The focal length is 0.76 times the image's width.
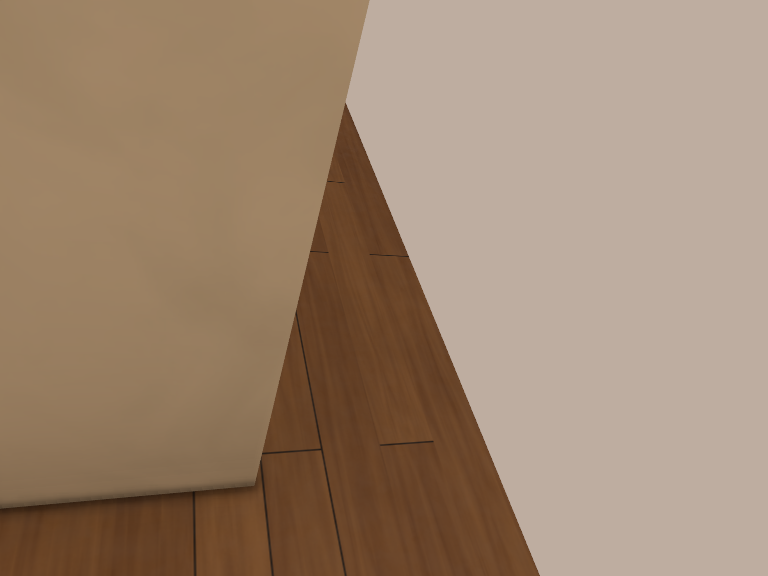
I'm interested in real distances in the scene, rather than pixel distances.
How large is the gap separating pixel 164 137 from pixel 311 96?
18.2cm

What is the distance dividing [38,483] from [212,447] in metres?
0.32

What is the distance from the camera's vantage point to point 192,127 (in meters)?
0.70

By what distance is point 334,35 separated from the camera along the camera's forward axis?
0.66 m

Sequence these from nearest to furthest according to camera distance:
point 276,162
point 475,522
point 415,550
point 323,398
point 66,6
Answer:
point 66,6
point 276,162
point 415,550
point 475,522
point 323,398

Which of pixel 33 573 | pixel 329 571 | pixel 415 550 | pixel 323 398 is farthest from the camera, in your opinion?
pixel 323 398

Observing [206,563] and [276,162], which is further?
[206,563]

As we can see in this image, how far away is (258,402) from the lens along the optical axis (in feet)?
3.62

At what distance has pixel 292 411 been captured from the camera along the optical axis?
1.49 metres

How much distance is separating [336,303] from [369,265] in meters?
0.24

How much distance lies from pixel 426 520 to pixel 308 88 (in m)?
1.04

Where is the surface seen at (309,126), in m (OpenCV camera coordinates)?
(-0.093, -0.203, 0.734)

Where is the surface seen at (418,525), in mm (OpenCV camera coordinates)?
(80, 547, 1350)

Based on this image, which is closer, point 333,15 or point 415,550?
point 333,15

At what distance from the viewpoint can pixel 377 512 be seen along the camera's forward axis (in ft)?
4.42

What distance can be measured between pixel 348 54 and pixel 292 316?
1.443ft

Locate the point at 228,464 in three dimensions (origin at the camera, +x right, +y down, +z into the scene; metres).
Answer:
(-0.326, 0.370, 1.228)

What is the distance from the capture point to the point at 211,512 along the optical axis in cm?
124.5

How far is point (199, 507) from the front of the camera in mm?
1247

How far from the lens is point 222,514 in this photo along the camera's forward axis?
1249mm

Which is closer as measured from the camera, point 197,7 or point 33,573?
point 197,7

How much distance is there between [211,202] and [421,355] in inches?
42.68

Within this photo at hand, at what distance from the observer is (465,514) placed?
4.602 feet
